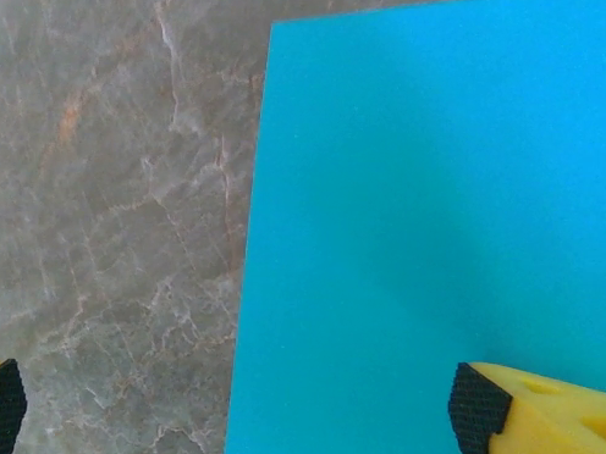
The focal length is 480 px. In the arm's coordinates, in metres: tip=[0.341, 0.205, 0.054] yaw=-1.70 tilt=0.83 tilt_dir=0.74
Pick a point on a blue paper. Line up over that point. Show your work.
Blue paper: at (435, 216)
Where the gripper would land: (328, 350)
Offset right in the picture ~ 0.026 m
Offset up in the picture ~ 0.034 m
Picture right, in the arm's axes = (cos(yaw), sin(yaw)) = (cos(-1.70), sin(-1.70)) = (-0.129, -0.992)
Picture up, in the arm's axes = (-sin(yaw), cos(yaw)) = (0.992, -0.129)
Move = offset right * picture right + offset up * picture up = 0.026 * (-0.129, -0.992) + 0.034 * (0.992, -0.129) = (0.030, -0.030) m
New position = tip + move = (0.341, 0.205) + (0.030, -0.030) = (0.371, 0.175) m
Length of the move = sqrt(0.030**2 + (-0.030)**2) = 0.042 m
Lined up before moving (within 0.02 m)? 0.042 >= 0.02, so no
